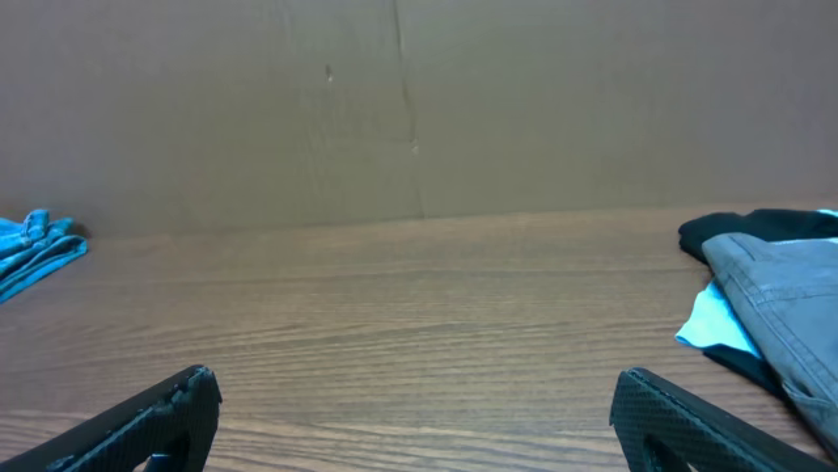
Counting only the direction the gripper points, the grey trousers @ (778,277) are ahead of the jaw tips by 8.7 in.
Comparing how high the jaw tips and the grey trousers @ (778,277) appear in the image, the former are lower.
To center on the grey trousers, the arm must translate right.
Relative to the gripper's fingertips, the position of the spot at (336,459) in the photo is lower.
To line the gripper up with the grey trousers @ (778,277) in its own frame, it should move 11.4 in to the right and 3.9 in down.
